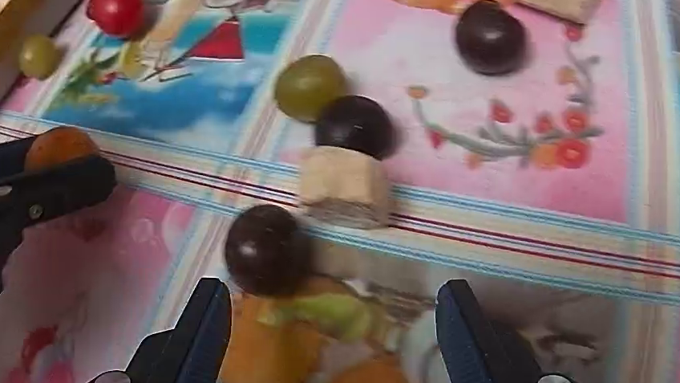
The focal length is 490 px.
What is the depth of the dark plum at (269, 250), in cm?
14.8
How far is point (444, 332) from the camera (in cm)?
11.0
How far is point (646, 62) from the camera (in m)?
0.16
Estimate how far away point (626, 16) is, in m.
0.17
